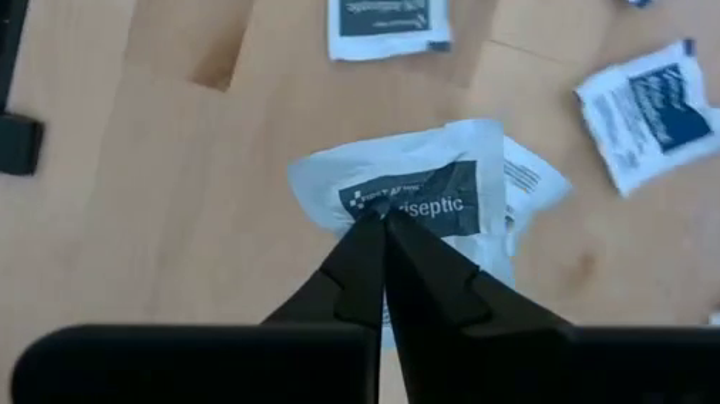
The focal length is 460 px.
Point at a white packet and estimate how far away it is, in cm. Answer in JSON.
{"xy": [656, 127], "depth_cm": 18.1}
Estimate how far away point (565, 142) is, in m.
0.185
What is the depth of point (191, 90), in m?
0.190
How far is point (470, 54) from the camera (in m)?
0.183
